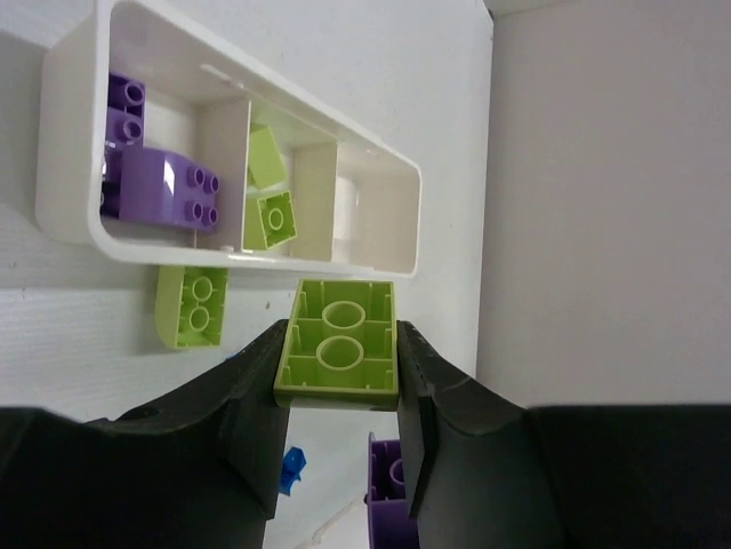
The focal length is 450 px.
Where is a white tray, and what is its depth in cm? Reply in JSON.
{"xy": [356, 189], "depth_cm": 40.9}
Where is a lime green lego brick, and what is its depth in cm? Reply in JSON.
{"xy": [338, 363], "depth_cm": 12.7}
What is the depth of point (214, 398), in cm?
8.3
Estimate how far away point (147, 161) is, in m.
0.19
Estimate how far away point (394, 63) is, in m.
0.47
